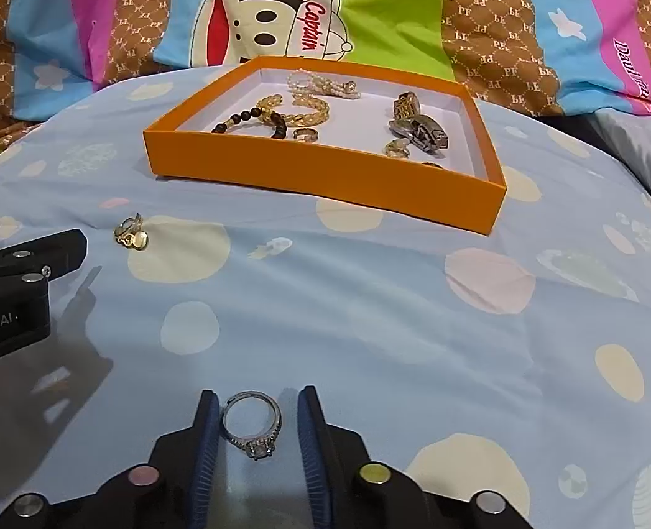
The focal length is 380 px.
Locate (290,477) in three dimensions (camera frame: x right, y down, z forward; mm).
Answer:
(-9, 66, 106)

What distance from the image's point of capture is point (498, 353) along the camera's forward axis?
146 mm

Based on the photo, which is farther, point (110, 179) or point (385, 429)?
point (110, 179)

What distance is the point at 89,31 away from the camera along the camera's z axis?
1.561 ft

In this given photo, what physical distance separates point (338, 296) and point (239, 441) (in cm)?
7.2

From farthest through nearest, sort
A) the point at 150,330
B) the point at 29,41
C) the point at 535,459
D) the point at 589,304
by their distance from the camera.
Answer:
the point at 29,41, the point at 589,304, the point at 150,330, the point at 535,459

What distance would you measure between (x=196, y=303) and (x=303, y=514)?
0.096 metres

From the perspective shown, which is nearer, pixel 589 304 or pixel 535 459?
pixel 535 459

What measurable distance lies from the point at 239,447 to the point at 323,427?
1.43 inches

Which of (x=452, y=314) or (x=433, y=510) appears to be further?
(x=452, y=314)

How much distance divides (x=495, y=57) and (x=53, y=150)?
502 mm

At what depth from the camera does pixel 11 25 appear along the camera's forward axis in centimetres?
34.8

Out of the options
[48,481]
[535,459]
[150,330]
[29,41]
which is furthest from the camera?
[29,41]

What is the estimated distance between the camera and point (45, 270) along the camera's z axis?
4.49 inches

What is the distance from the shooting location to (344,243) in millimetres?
184

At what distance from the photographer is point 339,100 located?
1.103 feet

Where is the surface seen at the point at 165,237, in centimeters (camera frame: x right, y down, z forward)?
(-8.0, -1.5, 18.4)

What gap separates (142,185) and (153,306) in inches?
4.18

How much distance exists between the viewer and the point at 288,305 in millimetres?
156

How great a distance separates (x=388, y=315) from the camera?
0.510 ft

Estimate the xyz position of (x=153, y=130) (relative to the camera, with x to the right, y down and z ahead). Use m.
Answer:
(-0.102, -0.086, 0.211)

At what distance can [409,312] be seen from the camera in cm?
15.7

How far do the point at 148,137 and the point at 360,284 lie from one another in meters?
0.152
